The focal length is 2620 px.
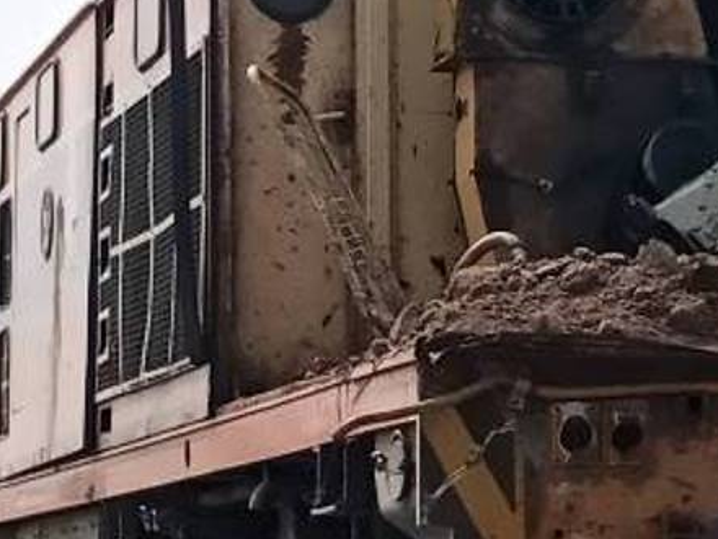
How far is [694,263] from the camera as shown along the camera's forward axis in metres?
5.96

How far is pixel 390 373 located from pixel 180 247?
2.26 m

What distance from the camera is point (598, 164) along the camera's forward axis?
7.65 m

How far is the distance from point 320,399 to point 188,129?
1962 millimetres

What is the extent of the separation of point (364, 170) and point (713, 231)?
1.24 m

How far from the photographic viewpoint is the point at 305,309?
800 cm

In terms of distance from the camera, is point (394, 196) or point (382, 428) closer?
point (382, 428)

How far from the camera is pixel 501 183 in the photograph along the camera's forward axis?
7662 millimetres

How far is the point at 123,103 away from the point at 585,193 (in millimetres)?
2667

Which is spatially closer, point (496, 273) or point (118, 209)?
point (496, 273)

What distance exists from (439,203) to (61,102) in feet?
12.4

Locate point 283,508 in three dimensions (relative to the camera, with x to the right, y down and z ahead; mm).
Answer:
(-221, 699, 7740)

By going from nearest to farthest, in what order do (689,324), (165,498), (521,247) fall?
1. (689,324)
2. (521,247)
3. (165,498)

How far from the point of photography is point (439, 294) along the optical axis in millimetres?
7825

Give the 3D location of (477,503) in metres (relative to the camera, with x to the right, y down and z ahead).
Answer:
(0.26, 0.51, 5.77)

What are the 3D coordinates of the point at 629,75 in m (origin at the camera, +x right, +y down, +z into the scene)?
(0.79, -0.57, 7.64)

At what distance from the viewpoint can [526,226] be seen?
25.0 ft

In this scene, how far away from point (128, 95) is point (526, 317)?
410cm

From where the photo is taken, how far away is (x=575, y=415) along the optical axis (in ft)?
19.0

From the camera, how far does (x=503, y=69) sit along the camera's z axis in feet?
25.1

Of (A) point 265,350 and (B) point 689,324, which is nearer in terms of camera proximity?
(B) point 689,324

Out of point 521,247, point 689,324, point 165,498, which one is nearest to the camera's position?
point 689,324

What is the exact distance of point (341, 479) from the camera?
22.0 ft
